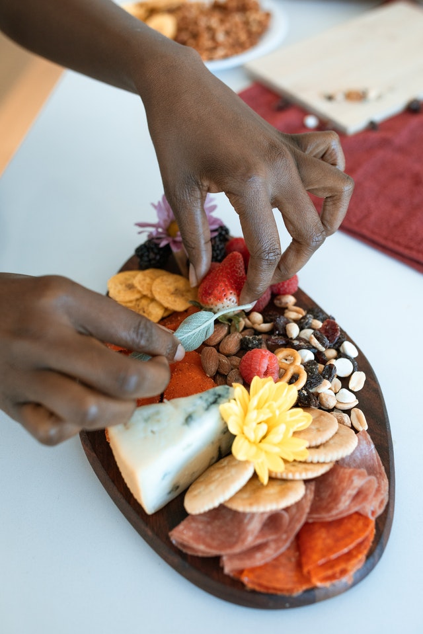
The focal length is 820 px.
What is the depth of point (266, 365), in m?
0.621
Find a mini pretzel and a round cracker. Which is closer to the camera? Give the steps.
Mini pretzel: pixel (291, 366), depth ≈ 64.2 cm
Round cracker: pixel (266, 495), depth ≈ 54.6 cm
Depths: 54.6 < 64.2
Answer: round cracker
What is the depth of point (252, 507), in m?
0.538
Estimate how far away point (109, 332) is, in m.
0.534
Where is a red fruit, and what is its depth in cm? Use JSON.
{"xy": [223, 284], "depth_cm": 65.6}
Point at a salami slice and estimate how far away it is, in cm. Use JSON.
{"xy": [218, 532], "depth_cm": 55.0}
